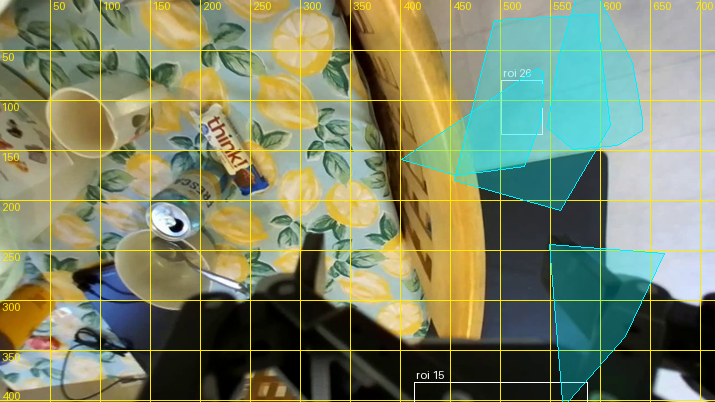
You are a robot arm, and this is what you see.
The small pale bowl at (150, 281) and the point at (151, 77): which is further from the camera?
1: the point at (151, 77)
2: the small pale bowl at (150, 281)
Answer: 2
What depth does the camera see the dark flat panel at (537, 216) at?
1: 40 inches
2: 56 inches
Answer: 2
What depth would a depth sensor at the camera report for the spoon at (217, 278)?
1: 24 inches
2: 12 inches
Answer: 1
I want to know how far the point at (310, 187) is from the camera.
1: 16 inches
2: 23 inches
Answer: 2
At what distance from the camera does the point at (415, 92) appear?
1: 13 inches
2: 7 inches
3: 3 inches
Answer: 1
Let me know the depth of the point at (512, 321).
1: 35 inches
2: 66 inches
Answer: 2
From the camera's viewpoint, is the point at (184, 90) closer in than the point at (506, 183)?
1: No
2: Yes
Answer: 2
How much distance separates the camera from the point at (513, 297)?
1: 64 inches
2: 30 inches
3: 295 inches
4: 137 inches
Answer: 1
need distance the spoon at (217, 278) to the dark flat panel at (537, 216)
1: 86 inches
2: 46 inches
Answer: 2
